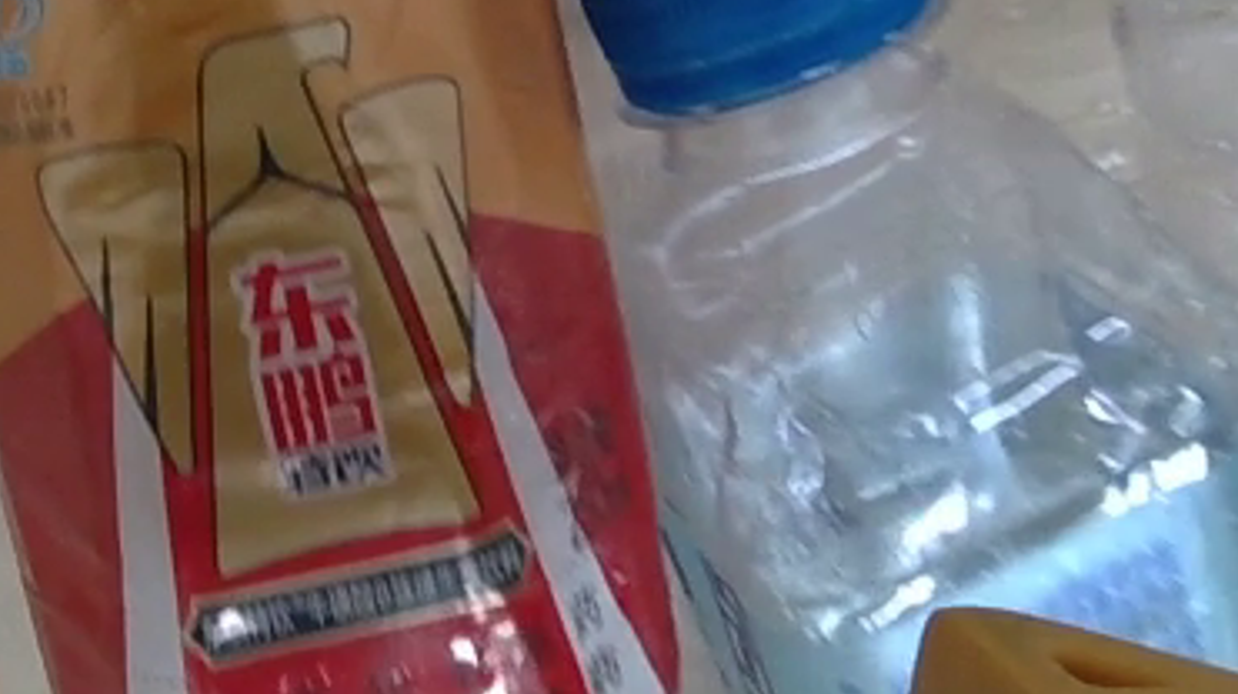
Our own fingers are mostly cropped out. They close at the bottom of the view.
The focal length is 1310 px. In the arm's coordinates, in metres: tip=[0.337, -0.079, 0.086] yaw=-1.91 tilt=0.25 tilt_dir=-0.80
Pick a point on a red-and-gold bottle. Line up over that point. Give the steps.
Red-and-gold bottle: at (295, 408)
Where the gripper would land: (426, 593)
Error right in the image ≈ -0.010 m
Error up in the image ≈ 0.017 m
Image right, in the arm's axes = (cos(yaw), sin(yaw)) = (cos(-1.91), sin(-1.91)) = (-0.333, -0.943)
Image up, in the arm's axes = (-sin(yaw), cos(yaw)) = (0.943, -0.333)
Move = error right * image right + error up * image up = -0.010 * (-0.333, -0.943) + 0.017 * (0.943, -0.333) = (0.019, 0.004) m
New position = tip + move = (0.337, -0.079) + (0.019, 0.004) = (0.356, -0.075) m
Distance to move = sqrt(0.019^2 + 0.004^2) = 0.019 m
Lined up to begin with (within 0.02 m)? 0.019 < 0.02, so yes
